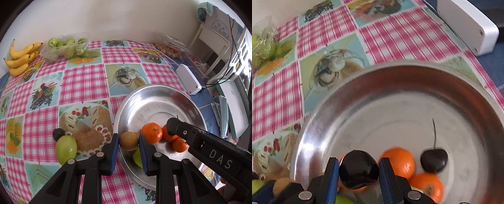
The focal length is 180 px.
<question>Is it the glossy dark plum seen at (358, 172) or the surface at (368, 202) that's farther from the camera?
A. the glossy dark plum seen at (358, 172) B. the surface at (368, 202)</question>
<answer>B.</answer>
<question>From the camera, how far is the dark stemmed cherry seen at (433, 159)?
A. 7 centimeters B. 4 centimeters C. 15 centimeters</question>
<answer>C.</answer>
<question>What's the depth of the surface at (369, 164) in this frame?
A. 12 centimeters B. 6 centimeters</question>
<answer>A.</answer>
<question>How far off is the surface at (436, 140) from whoever took this picture?
A. 18 centimeters B. 36 centimeters C. 70 centimeters</question>
<answer>A.</answer>
<question>Tell which is farther away: the surface at (388, 104) or the surface at (289, 2).
A. the surface at (289, 2) B. the surface at (388, 104)</question>
<answer>A.</answer>
